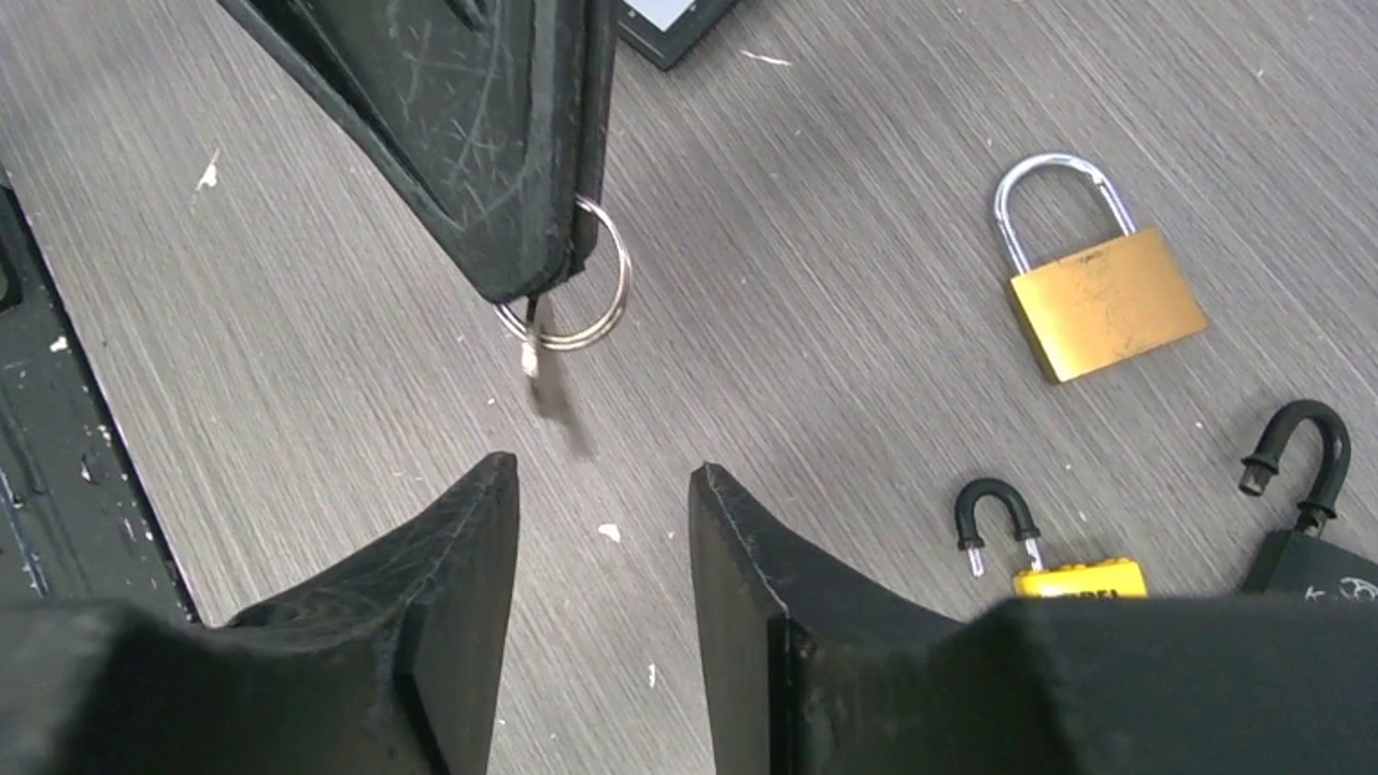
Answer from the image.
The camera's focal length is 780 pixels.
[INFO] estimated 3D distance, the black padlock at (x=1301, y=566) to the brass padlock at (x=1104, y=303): 12.5 cm
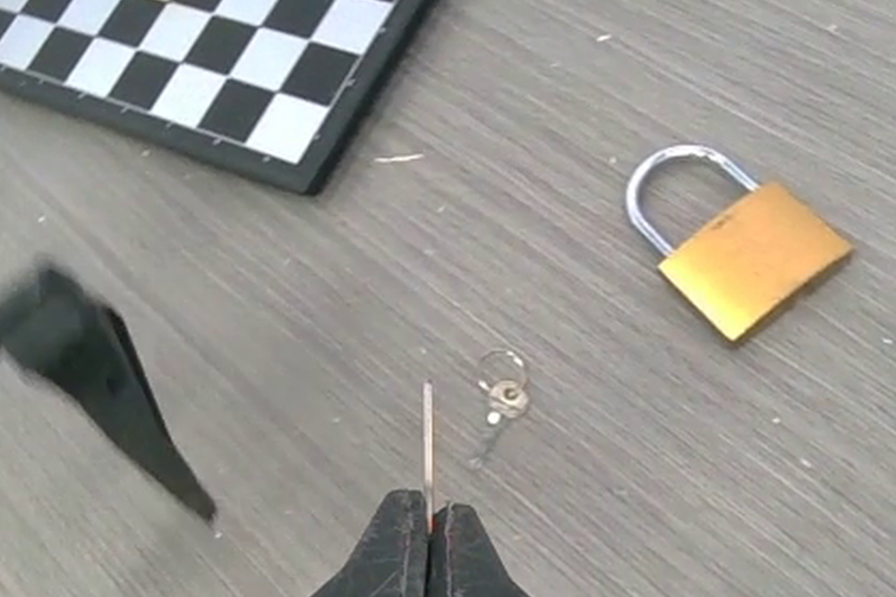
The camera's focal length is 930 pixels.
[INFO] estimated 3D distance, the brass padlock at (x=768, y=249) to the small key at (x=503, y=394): 13.3 cm
